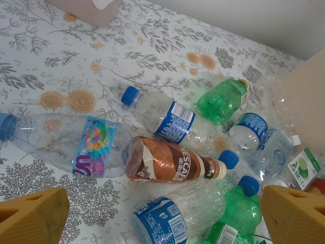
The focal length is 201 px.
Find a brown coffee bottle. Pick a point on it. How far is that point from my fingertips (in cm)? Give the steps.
Where the fingertips would meet: pixel (164, 196), depth ≈ 9.3 cm
Brown coffee bottle: pixel (175, 165), depth ≈ 26.3 cm
Ahead = object depth - fingertip depth = 26.3 - 9.3 = 17.0 cm
Right of the fingertips ≈ 1.8 cm
Down from the fingertips ≈ 2.2 cm
Total distance = √(ahead² + right² + down²) = √(17.0² + 1.8² + 2.2²) = 17.2 cm
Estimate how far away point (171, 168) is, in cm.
26.0
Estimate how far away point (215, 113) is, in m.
0.337
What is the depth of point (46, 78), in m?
0.295
